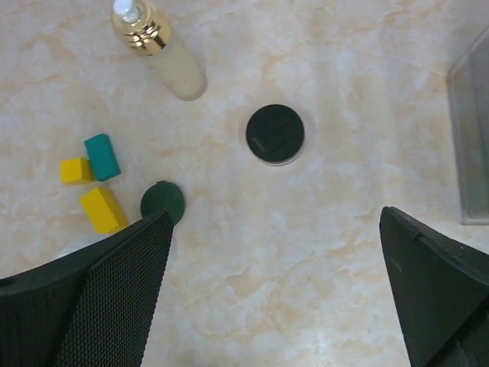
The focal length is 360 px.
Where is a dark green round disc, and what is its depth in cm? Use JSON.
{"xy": [162, 198], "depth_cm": 39.5}
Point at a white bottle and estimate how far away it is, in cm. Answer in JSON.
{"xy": [145, 32], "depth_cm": 29.0}
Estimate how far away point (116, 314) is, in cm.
9.7
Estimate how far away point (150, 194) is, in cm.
39.8
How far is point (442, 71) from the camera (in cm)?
39.5
